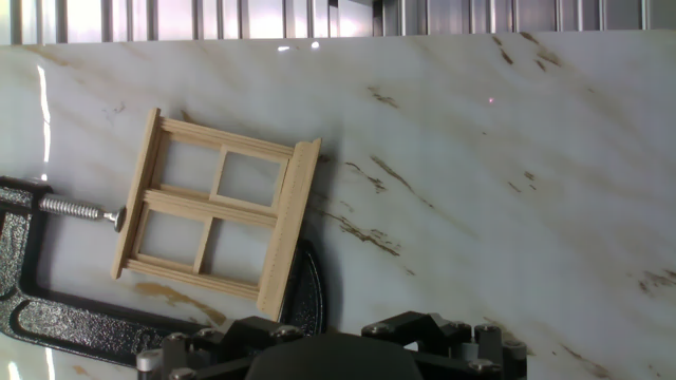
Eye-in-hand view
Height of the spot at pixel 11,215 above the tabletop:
1.9 cm.
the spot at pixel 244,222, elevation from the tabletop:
1.5 cm.
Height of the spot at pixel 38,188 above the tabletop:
1.9 cm.
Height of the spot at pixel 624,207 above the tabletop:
0.0 cm.
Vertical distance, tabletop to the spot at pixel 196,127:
1.5 cm.
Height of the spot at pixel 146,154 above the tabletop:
2.2 cm.
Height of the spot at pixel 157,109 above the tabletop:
2.4 cm.
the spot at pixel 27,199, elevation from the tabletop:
2.6 cm.
